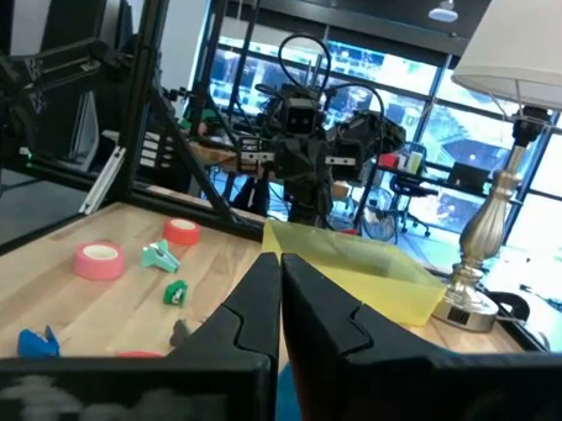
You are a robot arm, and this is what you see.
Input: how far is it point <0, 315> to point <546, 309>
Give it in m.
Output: approx 4.14 meters
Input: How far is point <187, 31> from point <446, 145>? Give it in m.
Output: My estimate is 2.86 meters.
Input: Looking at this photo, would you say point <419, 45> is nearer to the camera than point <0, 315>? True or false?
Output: False.
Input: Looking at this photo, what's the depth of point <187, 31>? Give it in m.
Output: Close to 3.92 meters.
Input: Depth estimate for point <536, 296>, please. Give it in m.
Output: 3.56 meters or so.
